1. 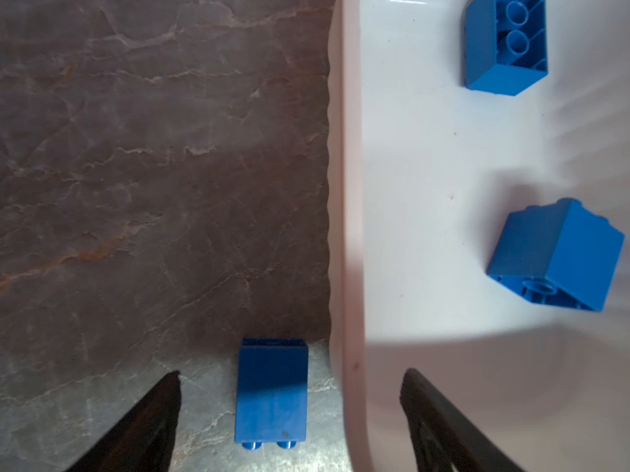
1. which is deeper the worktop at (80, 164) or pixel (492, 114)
pixel (492, 114)
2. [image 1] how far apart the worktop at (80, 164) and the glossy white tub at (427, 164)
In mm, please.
around 183 millimetres
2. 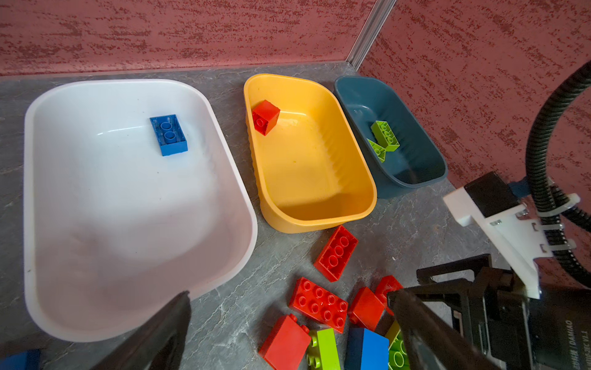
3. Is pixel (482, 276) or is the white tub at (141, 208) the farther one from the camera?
the white tub at (141, 208)
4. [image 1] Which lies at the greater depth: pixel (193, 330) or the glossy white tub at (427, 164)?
the glossy white tub at (427, 164)
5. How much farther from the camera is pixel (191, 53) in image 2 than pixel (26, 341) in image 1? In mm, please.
279 millimetres
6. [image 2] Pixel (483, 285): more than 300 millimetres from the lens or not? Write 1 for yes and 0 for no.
0
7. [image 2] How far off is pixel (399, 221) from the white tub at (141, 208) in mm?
around 386 millimetres
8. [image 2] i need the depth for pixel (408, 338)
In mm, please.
around 86 millimetres
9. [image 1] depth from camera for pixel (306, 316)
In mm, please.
around 139 millimetres
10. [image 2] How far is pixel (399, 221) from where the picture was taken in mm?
around 366 millimetres
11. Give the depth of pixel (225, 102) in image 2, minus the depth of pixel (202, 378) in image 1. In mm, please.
242 millimetres
